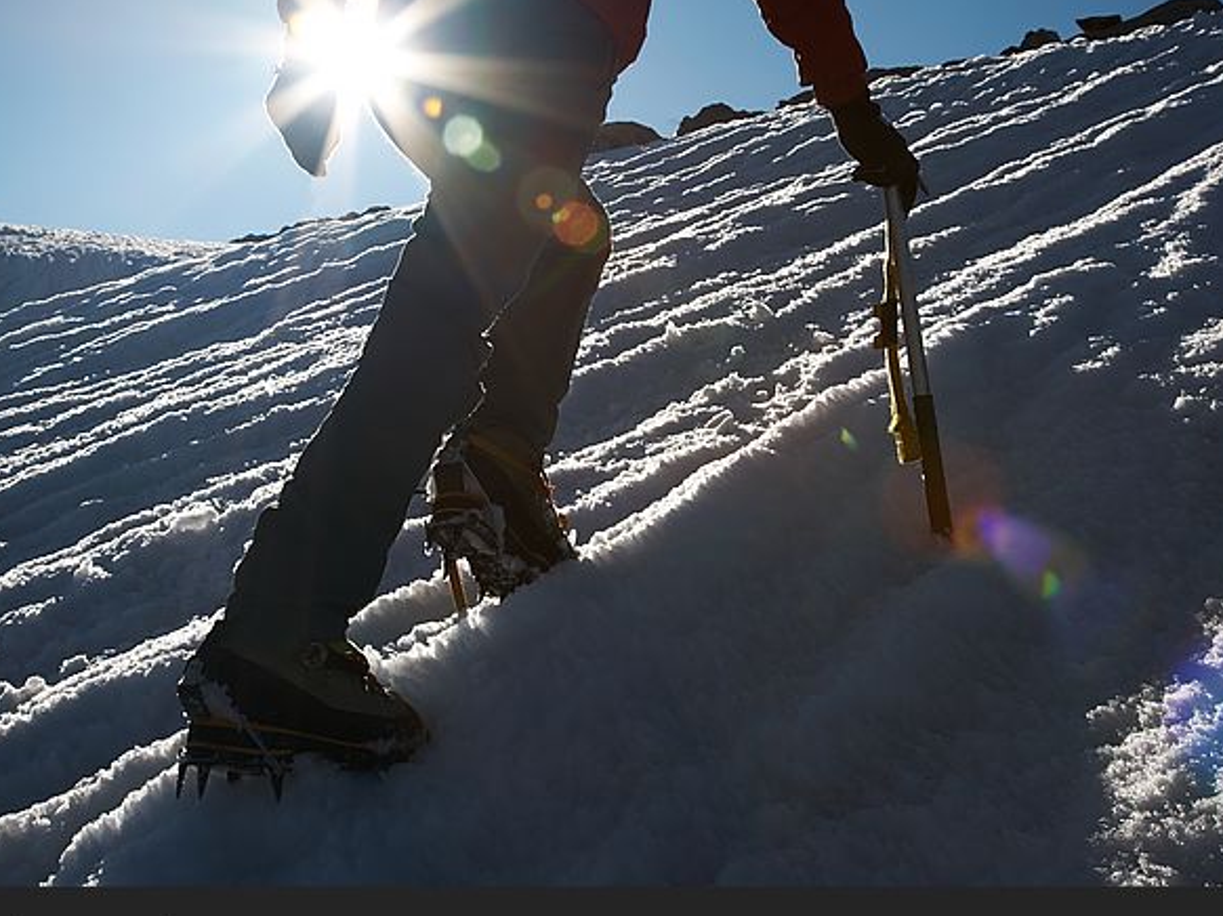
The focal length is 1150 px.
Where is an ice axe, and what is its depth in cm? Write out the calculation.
Location: (917, 375)
Edge pixels: (883, 190), (942, 538)
Size in the image = √((942 - 883)² + (538 - 190)²) = 353 px
Real size ≈ 51.4 cm
Distance from the camera = focal length · real size / size in the image = 1150 · 51.4 / 353 = 167.5 cm
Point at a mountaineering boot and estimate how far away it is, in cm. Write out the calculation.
Location: (291, 713)
Edge pixels: (181, 709), (423, 721)
Size in the image = √((423 - 181)² + (721 - 709)²) = 242 px
Real size ≈ 25.6 cm
Distance from the camera = focal length · real size / size in the image = 1150 · 25.6 / 242 = 121.7 cm
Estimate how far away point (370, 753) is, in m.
1.232
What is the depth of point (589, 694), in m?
1.356
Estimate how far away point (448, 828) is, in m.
1.184
